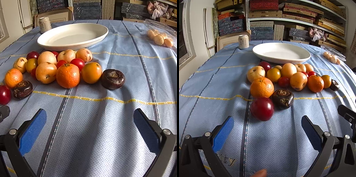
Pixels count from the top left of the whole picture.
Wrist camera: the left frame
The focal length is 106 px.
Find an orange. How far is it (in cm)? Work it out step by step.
Location: (67, 75)
Edge pixels: (68, 63), (68, 88)
Span in the image = 88 - 63 = 25 px
True span: about 4.4 cm
Depth = focal length * true span / span in the image = 106 * 4.4 / 25 = 18.7 cm
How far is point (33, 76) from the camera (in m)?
0.21
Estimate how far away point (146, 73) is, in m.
0.21
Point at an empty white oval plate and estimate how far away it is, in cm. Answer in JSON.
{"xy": [72, 36], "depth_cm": 40.2}
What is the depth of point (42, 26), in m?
0.47
